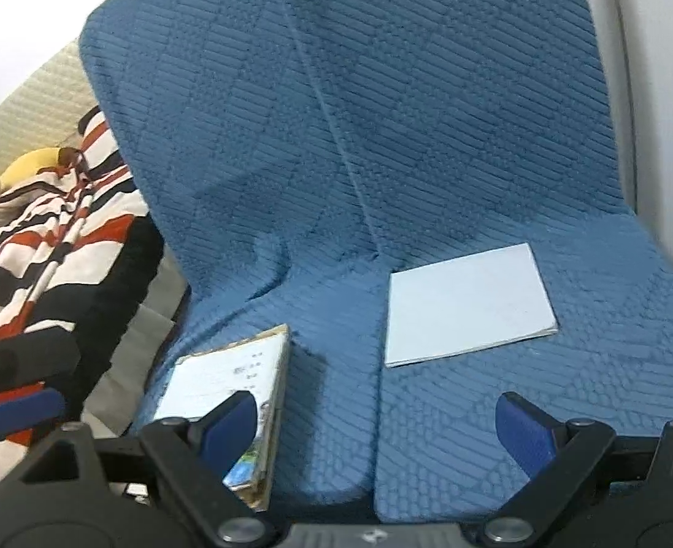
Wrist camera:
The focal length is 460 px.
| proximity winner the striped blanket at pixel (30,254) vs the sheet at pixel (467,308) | the sheet |
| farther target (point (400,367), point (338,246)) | point (338,246) |
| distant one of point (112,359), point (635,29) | point (112,359) |
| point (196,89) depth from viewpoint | 59.3 cm |
